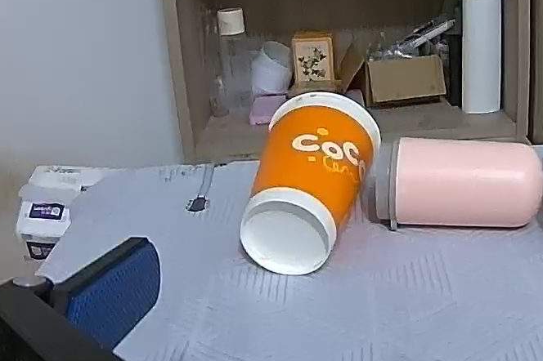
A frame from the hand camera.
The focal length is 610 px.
sensor-to-pink tumbler distance (centimetres): 40.9
the orange paper cup physical width (centimetres): 6.8
the orange paper cup camera distance (centimetres): 41.4
